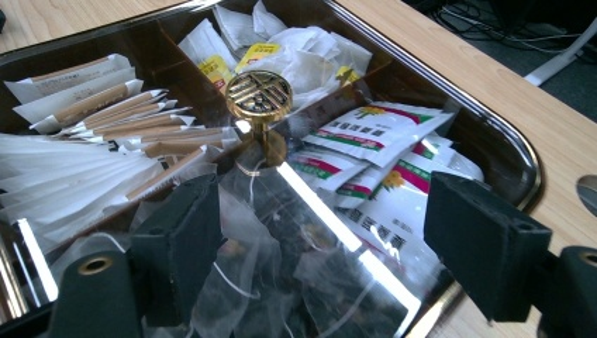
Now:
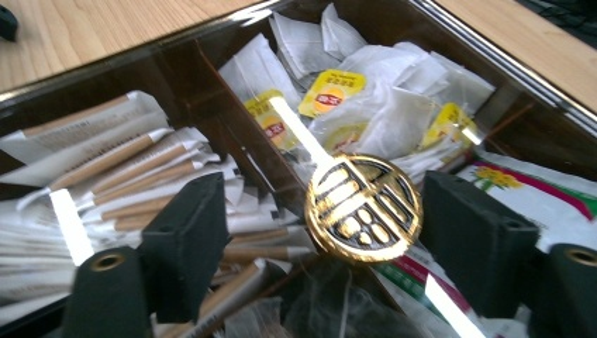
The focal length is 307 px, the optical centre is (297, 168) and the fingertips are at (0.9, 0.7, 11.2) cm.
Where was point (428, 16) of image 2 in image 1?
[328, 8]
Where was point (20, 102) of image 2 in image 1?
[26, 57]
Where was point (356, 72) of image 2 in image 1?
[275, 43]
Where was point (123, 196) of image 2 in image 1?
[107, 123]
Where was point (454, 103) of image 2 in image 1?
[346, 65]
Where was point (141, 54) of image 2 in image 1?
[117, 28]
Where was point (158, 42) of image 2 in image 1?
[129, 20]
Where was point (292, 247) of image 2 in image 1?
[224, 139]
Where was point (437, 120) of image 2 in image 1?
[335, 77]
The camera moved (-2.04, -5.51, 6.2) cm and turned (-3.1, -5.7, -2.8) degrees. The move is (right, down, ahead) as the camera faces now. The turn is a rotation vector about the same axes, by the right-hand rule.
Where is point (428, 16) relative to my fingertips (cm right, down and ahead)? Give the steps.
In image 1: (328, 8)
Lens distortion: small
Without the rotation = (328, 8) rotated by (3.1, 5.7, 2.8) degrees = (369, -14)
Parallax in x = 369 - 428 = -59 px
Pixels from centre = 369 - 297 = 72 px
Depth = (focal length × move right - pixels from centre × move ahead) / parallax = (307 × (-2.04) - 72 × 6.2) / (-59) = (-626.28 - 446.4) / (-59) = -1072.68 / (-59) = 18.2 cm
Right of the camera ≈ 7.8 cm
Down from the camera ≈ -9.2 cm
From the fingertips = (right, down, depth) - fingertips = (7.8, -9.2, 18.2) - (0.9, 0.7, 11.2) = (6.9, -9.9, 7.0) cm
Between the fingers? no
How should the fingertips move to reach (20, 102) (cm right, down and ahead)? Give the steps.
In image 1: (26, 57)
Lens distortion: small
Without the rotation = (26, 57) rotated by (3.1, 5.7, 2.8) degrees = (77, 35)
Parallax in y = 35 - 102 = -67 px
Pixels from centre = 35 - 168 = -133 px
Depth = (focal length × move down - pixels from centre × move ahead) / parallax = (307 × (-5.51) - (-133) × 6.2) / (-67) = (-1691.57 - (-824.6)) / (-67) = -866.97 / (-67) = 12.9 cm
Right of the camera ≈ -11.8 cm
Down from the camera ≈ -2.8 cm
From the fingertips = (right, down, depth) - fingertips = (-11.8, -2.8, 12.9) - (0.9, 0.7, 11.2) = (-12.7, -3.5, 1.7) cm
Between the fingers? no
